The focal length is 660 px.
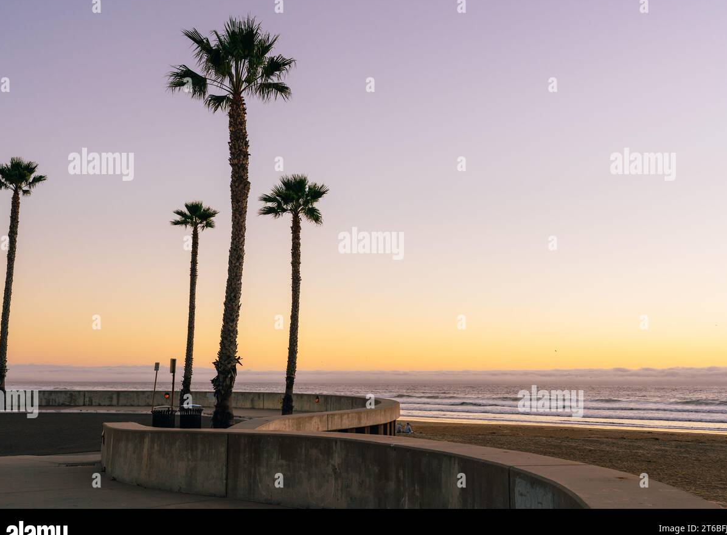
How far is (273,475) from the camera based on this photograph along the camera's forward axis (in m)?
9.92

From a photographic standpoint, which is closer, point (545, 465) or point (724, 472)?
point (545, 465)

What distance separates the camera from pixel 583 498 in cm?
473

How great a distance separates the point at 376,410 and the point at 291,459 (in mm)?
9600

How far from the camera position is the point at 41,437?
20.8 m

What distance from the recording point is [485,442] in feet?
100

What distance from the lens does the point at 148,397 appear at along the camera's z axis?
37967mm

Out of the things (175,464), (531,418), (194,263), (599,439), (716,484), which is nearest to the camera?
(175,464)

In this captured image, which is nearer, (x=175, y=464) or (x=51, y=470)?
(x=175, y=464)

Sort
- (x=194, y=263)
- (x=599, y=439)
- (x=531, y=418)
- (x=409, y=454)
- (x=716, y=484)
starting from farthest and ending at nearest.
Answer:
1. (x=531, y=418)
2. (x=194, y=263)
3. (x=599, y=439)
4. (x=716, y=484)
5. (x=409, y=454)

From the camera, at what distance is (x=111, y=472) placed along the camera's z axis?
1247 centimetres

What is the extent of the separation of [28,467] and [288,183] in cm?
2265

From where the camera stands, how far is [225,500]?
10124mm

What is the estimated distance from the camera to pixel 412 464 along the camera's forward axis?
26.4 feet

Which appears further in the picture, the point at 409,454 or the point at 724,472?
the point at 724,472

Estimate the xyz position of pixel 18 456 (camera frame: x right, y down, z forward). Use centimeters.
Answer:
(-839, 459, 1608)

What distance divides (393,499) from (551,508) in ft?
10.7

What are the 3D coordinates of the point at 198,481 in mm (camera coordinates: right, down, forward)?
(-2683, 3472, 10686)

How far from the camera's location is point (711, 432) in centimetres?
4062

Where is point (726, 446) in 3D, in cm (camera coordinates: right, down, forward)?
(1700, 837, 3057)

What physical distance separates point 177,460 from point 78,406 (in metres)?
30.1

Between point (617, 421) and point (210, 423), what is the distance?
38.5 m

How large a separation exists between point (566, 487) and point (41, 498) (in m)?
8.26
